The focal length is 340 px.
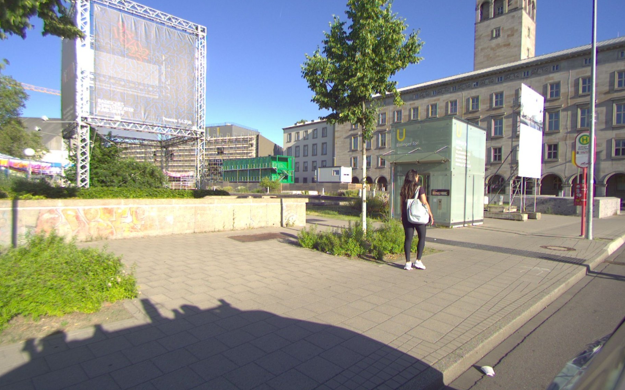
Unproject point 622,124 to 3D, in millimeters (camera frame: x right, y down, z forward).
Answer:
(38427, -8421, 43627)

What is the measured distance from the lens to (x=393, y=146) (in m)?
15.3

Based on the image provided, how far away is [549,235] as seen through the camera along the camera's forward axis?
11634 mm

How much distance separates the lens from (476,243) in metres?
9.13

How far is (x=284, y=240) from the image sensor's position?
863cm

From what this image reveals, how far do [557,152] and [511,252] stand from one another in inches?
2209

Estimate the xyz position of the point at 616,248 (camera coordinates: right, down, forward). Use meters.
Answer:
(8.39, 1.42, 9.71)

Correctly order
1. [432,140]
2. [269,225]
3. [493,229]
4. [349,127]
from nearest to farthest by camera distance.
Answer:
1. [269,225]
2. [493,229]
3. [432,140]
4. [349,127]

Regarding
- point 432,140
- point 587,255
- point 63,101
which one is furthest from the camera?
point 63,101

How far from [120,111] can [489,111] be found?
5514 centimetres

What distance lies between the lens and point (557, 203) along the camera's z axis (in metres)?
25.0

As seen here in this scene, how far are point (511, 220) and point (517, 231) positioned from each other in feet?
15.1

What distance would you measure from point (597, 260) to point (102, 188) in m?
15.0

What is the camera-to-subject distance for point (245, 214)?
10488 mm

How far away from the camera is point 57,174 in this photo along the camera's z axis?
14.9m

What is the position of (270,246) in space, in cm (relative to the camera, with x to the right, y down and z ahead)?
(-94, 112, 759)

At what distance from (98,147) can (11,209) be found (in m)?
9.47

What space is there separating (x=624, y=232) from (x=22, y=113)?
278 feet

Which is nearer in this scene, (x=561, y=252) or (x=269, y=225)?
(x=561, y=252)

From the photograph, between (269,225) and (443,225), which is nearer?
(269,225)

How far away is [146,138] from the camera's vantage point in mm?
19232

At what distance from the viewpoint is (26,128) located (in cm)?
6605
